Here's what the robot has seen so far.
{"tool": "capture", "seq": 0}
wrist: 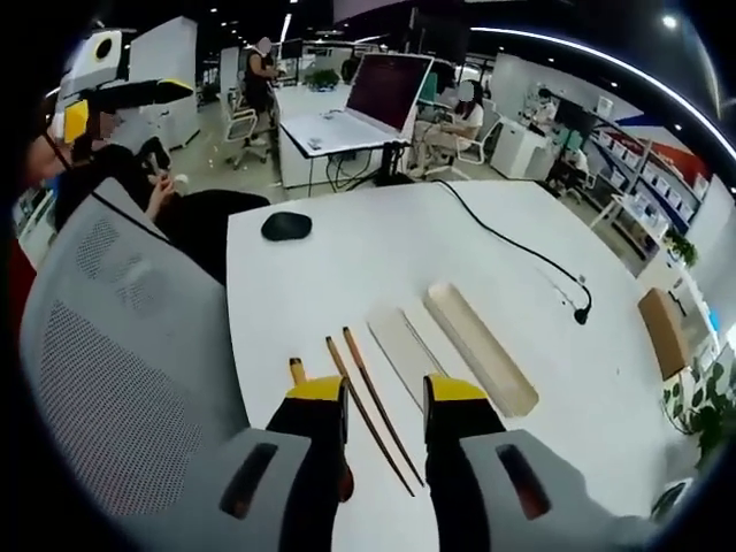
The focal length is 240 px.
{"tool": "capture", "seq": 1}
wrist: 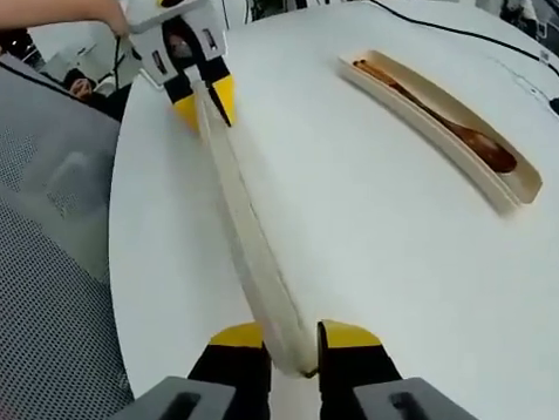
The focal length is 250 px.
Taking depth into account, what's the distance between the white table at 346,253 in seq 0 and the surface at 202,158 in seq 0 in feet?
About 12 feet
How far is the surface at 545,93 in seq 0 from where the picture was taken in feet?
About 11 feet
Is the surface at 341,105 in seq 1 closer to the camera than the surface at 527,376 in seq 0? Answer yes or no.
Yes
